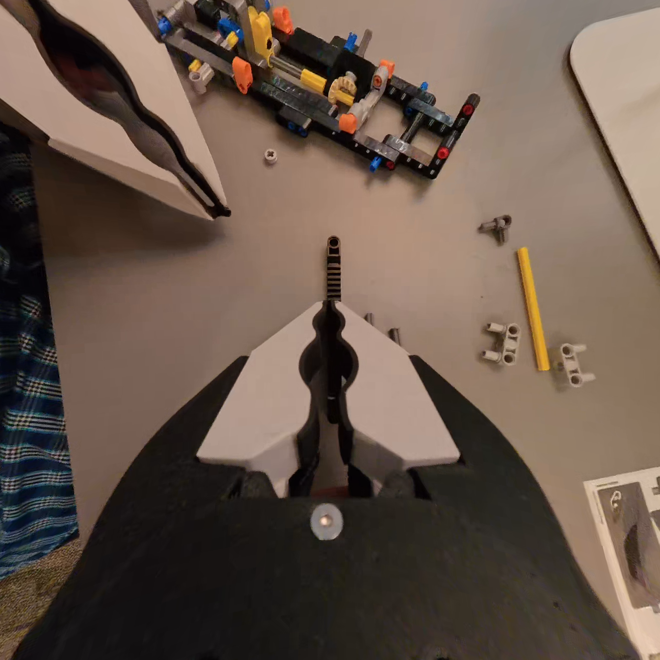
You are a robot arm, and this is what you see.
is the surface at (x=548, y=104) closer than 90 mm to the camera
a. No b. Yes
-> a.
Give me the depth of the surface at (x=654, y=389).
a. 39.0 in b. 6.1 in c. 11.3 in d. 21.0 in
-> b.
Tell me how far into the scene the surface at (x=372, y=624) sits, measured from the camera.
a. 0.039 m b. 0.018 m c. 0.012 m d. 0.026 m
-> a.
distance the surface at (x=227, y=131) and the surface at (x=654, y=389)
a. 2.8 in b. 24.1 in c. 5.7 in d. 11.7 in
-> d.
